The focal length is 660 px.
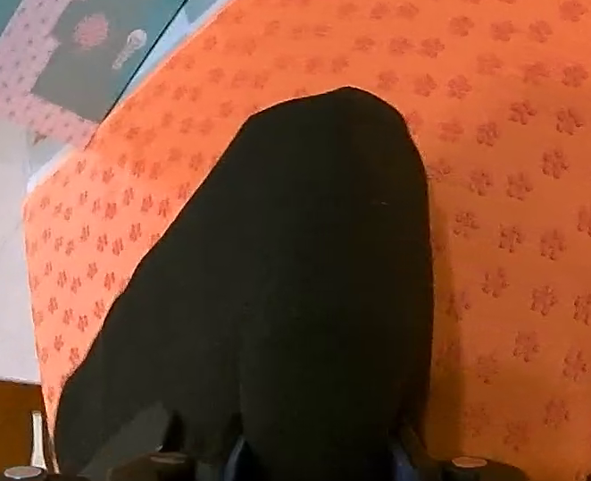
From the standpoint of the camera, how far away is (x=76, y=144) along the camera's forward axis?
1.538 feet

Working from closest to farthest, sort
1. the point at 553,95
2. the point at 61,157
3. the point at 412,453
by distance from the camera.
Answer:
1. the point at 412,453
2. the point at 553,95
3. the point at 61,157

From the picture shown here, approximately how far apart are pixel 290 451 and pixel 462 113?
216 mm

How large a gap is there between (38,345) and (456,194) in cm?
31.6

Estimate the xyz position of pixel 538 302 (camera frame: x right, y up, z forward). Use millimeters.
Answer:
(95, -24, 246)

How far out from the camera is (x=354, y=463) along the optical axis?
0.110m

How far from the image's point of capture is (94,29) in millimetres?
423

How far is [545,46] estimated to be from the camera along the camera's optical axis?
272 millimetres

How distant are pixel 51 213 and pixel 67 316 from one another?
0.295 ft

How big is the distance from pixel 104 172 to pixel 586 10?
12.76 inches

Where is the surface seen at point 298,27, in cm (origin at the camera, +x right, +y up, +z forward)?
(0.1, 12.3, 37.0)

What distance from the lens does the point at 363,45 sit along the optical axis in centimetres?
33.9

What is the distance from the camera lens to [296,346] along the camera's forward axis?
11.9 cm

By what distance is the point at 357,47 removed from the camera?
339mm

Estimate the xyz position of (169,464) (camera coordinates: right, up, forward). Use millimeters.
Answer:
(-19, -33, 95)

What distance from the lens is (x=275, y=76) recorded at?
0.370 metres

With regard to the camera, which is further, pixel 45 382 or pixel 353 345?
pixel 45 382

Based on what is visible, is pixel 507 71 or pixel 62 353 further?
pixel 62 353

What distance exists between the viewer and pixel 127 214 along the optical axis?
1.376 ft

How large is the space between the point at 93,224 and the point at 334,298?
0.348 m

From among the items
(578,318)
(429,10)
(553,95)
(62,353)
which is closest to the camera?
(578,318)

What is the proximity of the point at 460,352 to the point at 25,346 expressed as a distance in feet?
6.267

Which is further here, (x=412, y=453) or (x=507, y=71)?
(x=507, y=71)
